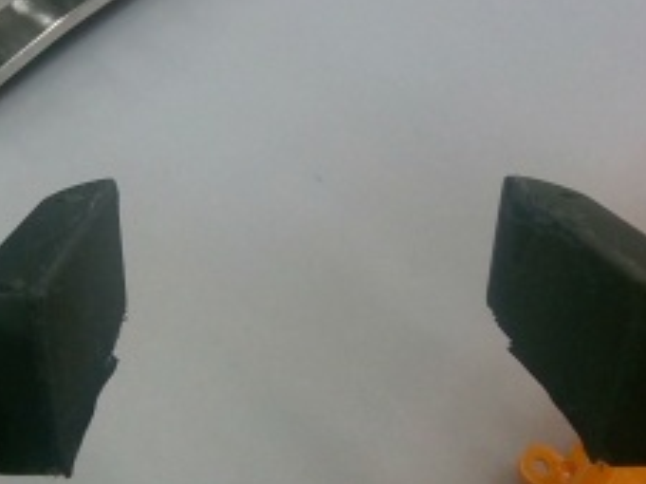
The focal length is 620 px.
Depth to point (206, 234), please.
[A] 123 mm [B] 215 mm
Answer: B
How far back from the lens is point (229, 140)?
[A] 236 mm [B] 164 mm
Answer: A
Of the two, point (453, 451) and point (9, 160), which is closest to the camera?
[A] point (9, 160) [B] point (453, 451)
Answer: B
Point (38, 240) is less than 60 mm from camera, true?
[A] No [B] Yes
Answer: A
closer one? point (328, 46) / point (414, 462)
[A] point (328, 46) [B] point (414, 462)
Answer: B
